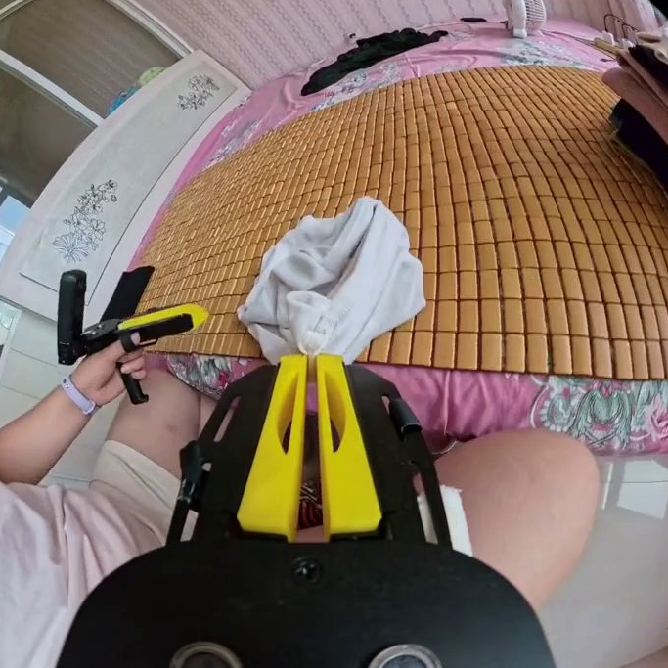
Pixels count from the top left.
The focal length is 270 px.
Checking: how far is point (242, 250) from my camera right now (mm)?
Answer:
638
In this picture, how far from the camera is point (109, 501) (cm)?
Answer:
27
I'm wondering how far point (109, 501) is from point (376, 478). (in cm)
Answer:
46
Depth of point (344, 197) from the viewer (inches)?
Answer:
21
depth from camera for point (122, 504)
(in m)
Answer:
0.29
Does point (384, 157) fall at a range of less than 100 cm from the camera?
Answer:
yes
